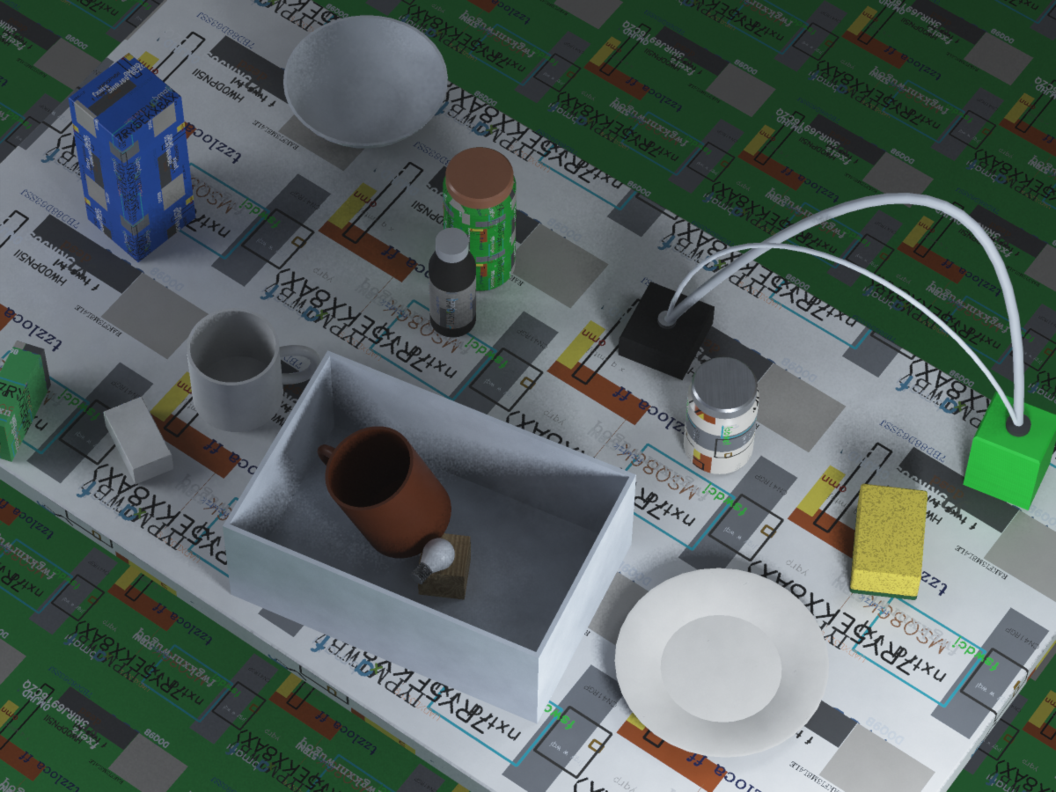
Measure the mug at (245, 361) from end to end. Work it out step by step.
True size ≈ 10.8 cm
Opposite edges: (206, 422), (270, 324)
Apparent size = sqrt((270 - 206)^2 + (422 - 324)^2) = 117 px
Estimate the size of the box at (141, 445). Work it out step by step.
True size ≈ 7.4 cm
Opposite edges: (121, 405), (156, 475)
Apparent size = sqrt((156 - 121)^2 + (475 - 405)^2) = 78 px
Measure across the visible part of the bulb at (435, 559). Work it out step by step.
True size ≈ 3.8 cm
Opposite edges: (426, 578), (446, 539)
Apparent size = sqrt((446 - 426)^2 + (578 - 539)^2) = 44 px
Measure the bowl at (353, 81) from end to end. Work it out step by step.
True size ≈ 15.7 cm
Opposite edges: (283, 81), (447, 81)
Apparent size = 447 - 283 = 164 px
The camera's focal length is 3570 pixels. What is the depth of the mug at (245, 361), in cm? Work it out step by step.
Distance from the camera = focal length * true size / apparent size = 3570 * 10.8 / 117 = 329.5 cm
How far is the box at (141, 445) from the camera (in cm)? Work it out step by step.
Distance from the camera = focal length * true size / apparent size = 3570 * 7.4 / 78 = 338.7 cm
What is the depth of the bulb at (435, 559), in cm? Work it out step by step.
Distance from the camera = focal length * true size / apparent size = 3570 * 3.8 / 44 = 308.3 cm
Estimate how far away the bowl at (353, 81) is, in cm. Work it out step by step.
Distance from the camera = focal length * true size / apparent size = 3570 * 15.7 / 164 = 341.8 cm
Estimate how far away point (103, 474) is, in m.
3.236
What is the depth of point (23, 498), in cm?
425.0
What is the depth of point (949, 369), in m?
4.362
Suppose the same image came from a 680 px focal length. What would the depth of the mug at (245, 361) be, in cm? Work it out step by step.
Distance from the camera = focal length * true size / apparent size = 680 * 10.8 / 117 = 62.8 cm
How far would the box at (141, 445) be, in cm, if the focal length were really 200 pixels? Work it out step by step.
Distance from the camera = focal length * true size / apparent size = 200 * 7.4 / 78 = 19.0 cm
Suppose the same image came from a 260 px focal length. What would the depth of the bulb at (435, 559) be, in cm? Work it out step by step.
Distance from the camera = focal length * true size / apparent size = 260 * 3.8 / 44 = 22.5 cm
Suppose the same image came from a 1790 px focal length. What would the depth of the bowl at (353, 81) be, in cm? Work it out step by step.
Distance from the camera = focal length * true size / apparent size = 1790 * 15.7 / 164 = 171.4 cm
